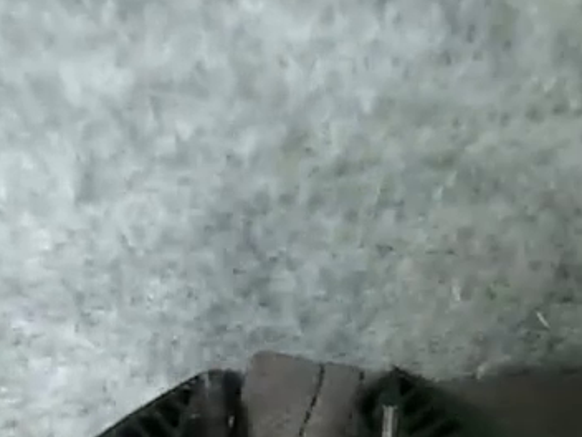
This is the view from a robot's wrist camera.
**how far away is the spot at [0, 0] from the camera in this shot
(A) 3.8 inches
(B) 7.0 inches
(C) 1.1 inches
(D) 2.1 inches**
(A)

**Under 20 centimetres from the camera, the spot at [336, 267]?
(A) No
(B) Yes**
(B)

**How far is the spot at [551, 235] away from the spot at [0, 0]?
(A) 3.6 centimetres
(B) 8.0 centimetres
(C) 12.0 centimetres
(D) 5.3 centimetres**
(B)

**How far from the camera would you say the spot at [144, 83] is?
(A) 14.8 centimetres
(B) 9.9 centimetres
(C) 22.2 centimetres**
(B)

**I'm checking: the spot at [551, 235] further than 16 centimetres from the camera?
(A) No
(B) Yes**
(A)

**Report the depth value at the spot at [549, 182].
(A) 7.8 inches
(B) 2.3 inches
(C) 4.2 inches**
(C)

